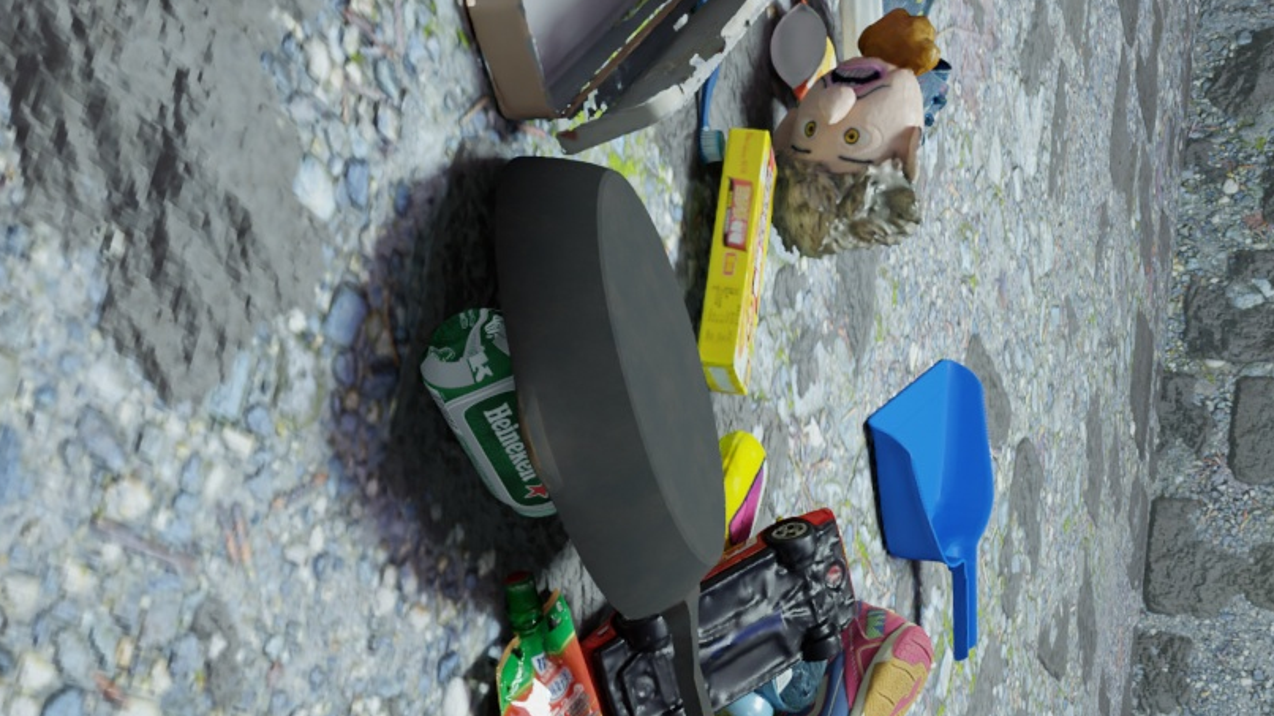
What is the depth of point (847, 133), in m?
0.914
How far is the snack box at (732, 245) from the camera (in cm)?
90.4
